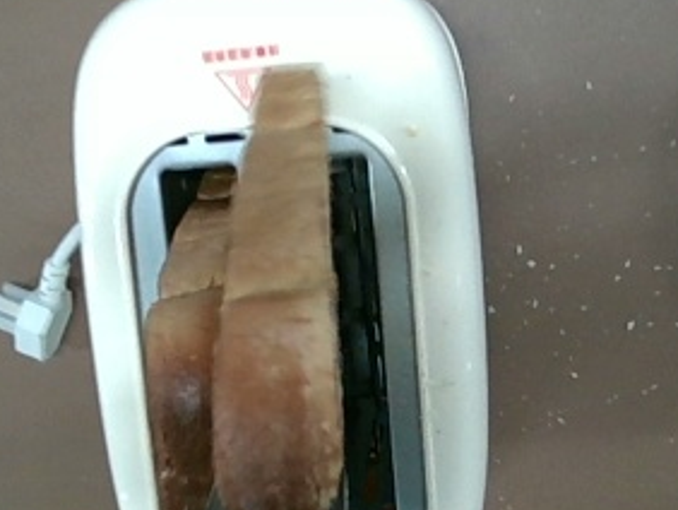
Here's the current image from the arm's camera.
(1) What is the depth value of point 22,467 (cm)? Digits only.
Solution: 50
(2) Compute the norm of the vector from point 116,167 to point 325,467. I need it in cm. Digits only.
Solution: 18
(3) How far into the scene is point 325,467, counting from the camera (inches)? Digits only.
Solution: 5
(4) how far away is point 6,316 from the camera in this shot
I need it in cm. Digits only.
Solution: 46
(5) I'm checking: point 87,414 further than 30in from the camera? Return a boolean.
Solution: False
